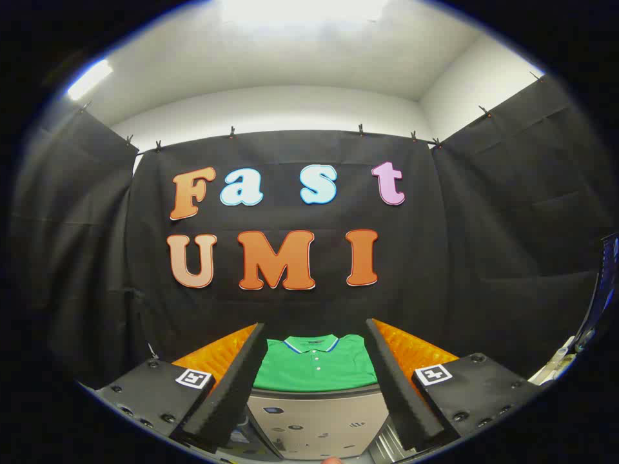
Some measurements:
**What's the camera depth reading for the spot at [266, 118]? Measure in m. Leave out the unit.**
1.848

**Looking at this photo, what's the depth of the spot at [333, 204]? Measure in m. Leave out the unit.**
1.099

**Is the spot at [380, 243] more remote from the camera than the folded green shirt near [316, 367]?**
Yep.

